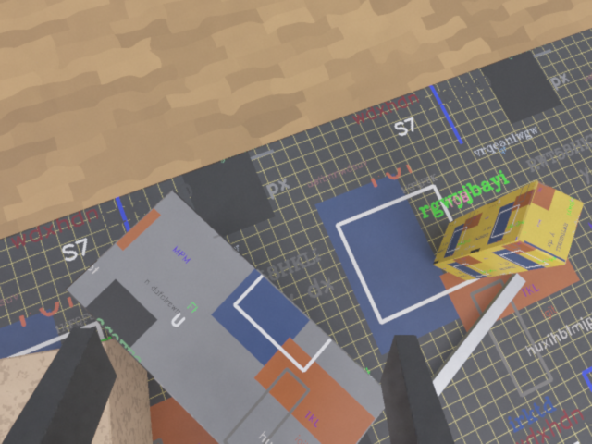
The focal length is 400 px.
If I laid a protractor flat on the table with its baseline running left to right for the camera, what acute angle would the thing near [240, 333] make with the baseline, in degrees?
42
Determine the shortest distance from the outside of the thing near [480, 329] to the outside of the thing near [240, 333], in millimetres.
51
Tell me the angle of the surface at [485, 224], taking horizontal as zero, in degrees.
90
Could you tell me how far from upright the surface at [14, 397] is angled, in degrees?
90
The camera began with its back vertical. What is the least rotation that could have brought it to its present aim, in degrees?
76
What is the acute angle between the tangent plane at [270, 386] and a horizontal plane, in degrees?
0
